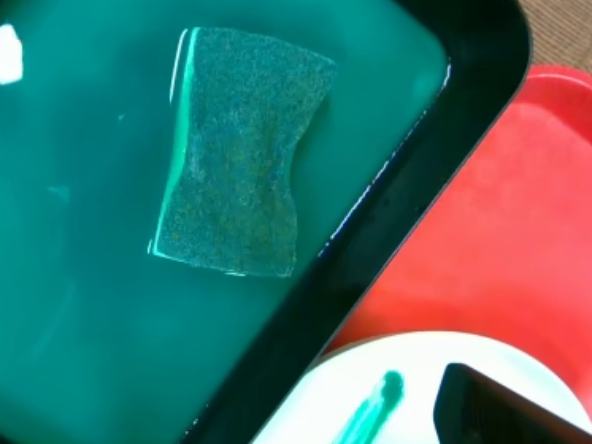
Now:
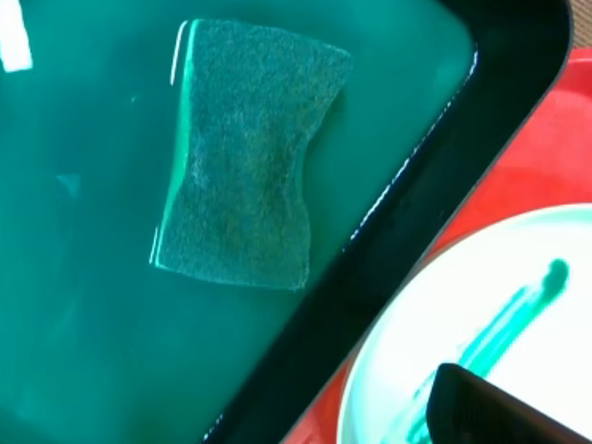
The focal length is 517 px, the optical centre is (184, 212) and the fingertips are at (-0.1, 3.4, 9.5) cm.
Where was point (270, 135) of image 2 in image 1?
[262, 133]
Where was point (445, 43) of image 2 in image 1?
[421, 56]
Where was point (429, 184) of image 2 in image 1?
[405, 184]
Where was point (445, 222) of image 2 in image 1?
[419, 216]
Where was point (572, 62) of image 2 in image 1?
[533, 77]
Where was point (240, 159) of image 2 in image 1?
[234, 154]
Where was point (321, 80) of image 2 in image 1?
[309, 85]
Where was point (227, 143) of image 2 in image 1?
[223, 140]
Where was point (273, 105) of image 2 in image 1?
[266, 106]
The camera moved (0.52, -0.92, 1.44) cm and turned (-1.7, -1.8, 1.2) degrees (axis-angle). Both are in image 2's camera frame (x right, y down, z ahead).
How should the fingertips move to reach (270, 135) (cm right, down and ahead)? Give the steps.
Same point in image 1: (262, 133)
Lens distortion: small
With the camera's turn undone = (262, 133) rotated by (1.7, 1.8, -1.2) degrees = (277, 115)
Parallax in y = 115 − 135 = -20 px
Pixels from centre = 115 − 212 = -97 px
Depth = (focal length × move down − pixels from centre × move ahead) ÷ parallax = (517 × (-0.92) − (-97) × 1.44) ÷ (-20) = (-475.64 − (-139.68)) ÷ (-20) = -335.96 ÷ (-20) = 16.8 cm
Right of the camera = (x − centre x) × depth ÷ focal length = (270 − 184) × 16.8 ÷ 517 = 2.8 cm
Down from the camera = (y − centre y) × depth ÷ focal length = (135 − 212) × 16.8 ÷ 517 = -2.5 cm
Offset = (right, down, depth) − fingertips = (2.8, -2.5, 16.8) − (-0.1, 3.4, 9.5) = (2.9, -5.9, 7.3) cm
Between the fingers? no
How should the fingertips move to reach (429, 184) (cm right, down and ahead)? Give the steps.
Same point in image 1: (405, 184)
Lens distortion: small
With the camera's turn undone = (405, 184) rotated by (1.7, 1.8, -1.2) degrees = (424, 163)
Parallax in y = 163 − 184 = -21 px
Pixels from centre = 163 − 212 = -49 px
Depth = (focal length × move down − pixels from centre × move ahead) ÷ parallax = (517 × (-0.92) − (-49) × 1.44) ÷ (-21) = (-475.64 − (-70.56)) ÷ (-21) = -405.08 ÷ (-21) = 19.3 cm
Right of the camera = (x − centre x) × depth ÷ focal length = (429 − 184) × 19.3 ÷ 517 = 9.1 cm
Down from the camera = (y − centre y) × depth ÷ focal length = (184 − 212) × 19.3 ÷ 517 = -1.0 cm
Offset = (right, down, depth) − fingertips = (9.1, -1.0, 19.3) − (-0.1, 3.4, 9.5) = (9.2, -4.4, 9.8) cm
Between the fingers? no
